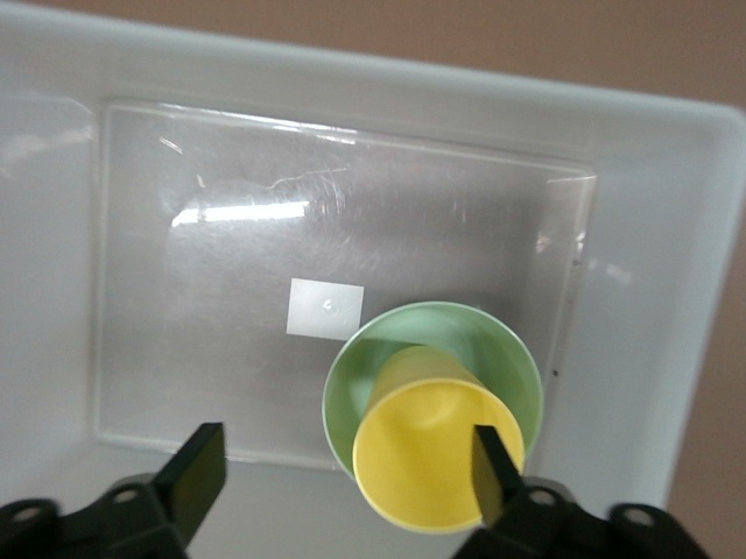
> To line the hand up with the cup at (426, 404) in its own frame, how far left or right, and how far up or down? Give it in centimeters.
right: 4.1 centimeters and down: 2.3 centimeters
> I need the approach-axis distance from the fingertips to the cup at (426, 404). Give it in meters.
0.115 meters
